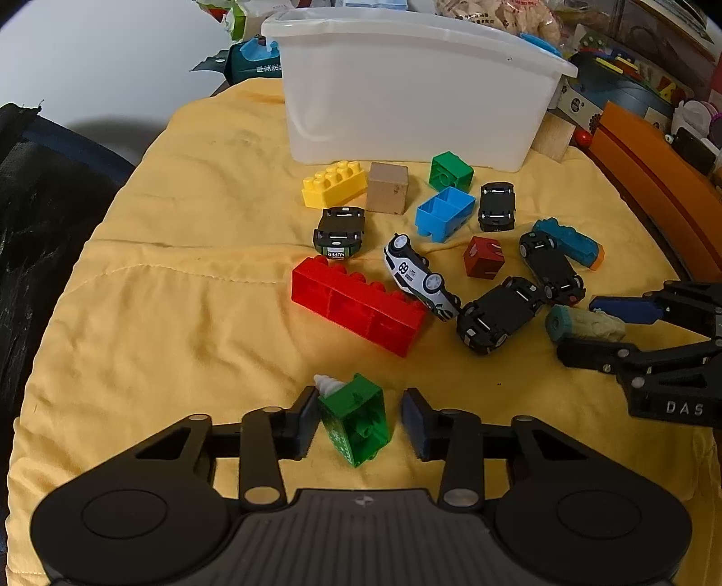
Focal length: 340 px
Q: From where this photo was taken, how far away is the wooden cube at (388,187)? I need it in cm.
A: Approximately 23 cm
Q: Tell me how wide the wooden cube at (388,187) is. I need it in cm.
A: Approximately 3 cm
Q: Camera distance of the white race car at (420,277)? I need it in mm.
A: Approximately 183 mm
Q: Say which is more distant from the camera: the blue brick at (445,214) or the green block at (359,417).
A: The blue brick
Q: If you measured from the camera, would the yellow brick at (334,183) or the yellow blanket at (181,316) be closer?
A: The yellow blanket
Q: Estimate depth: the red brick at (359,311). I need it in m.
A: Approximately 0.18 m
